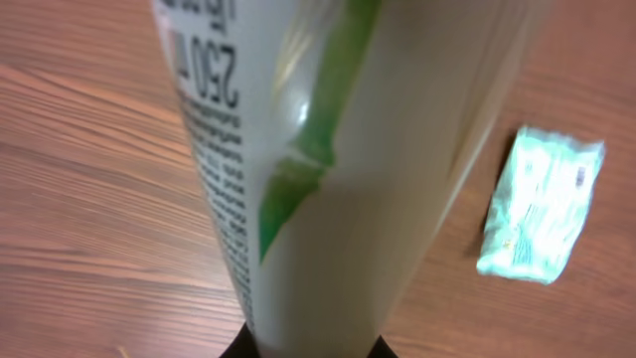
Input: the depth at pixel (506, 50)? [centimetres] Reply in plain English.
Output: The depth of pixel (506, 50) is 26.6 centimetres.
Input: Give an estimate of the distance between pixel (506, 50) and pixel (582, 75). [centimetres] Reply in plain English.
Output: The estimated distance from pixel (582, 75) to pixel (506, 50) is 6.8 centimetres.
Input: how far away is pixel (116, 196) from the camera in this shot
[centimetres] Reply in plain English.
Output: The camera is separated from pixel (116, 196) by 30.7 centimetres.
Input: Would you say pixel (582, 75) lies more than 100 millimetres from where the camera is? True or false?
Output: true
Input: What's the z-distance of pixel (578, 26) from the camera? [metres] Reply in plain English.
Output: The camera sees pixel (578, 26) at a depth of 0.259 metres.
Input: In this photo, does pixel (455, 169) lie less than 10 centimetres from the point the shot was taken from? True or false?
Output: false
